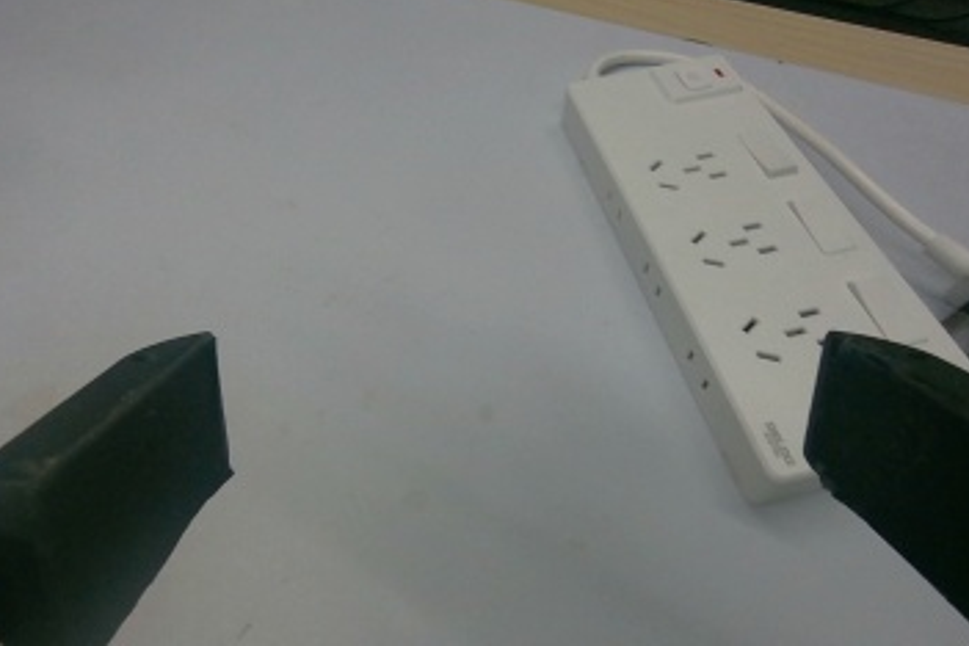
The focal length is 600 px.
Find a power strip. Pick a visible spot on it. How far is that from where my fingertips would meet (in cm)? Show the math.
Where the fingertips would meet: at (504, 360), depth ≈ 11.2 cm
Power strip: at (766, 271), depth ≈ 23.2 cm
Forward = object depth - fingertip depth = 23.2 - 11.2 = 12.0 cm
Right of the fingertips ≈ 11.2 cm
Down from the fingertips ≈ -2.5 cm
Total distance = sqrt(forward^2 + right^2 + down^2) = sqrt(12.0^2 + 11.2^2 + (-2.5)^2) = 16.6 cm
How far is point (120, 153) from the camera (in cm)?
33.7
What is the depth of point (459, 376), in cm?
24.3
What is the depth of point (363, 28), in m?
0.392
